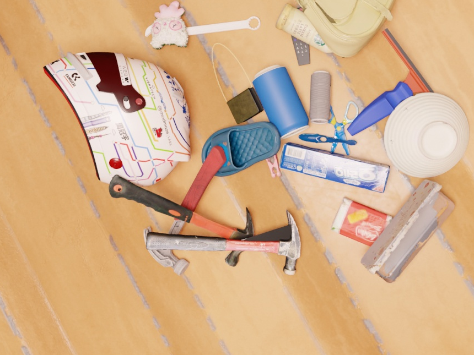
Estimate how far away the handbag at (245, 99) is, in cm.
111.0
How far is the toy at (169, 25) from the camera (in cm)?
113.6
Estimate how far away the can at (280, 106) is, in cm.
107.9
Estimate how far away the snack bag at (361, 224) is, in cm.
107.4
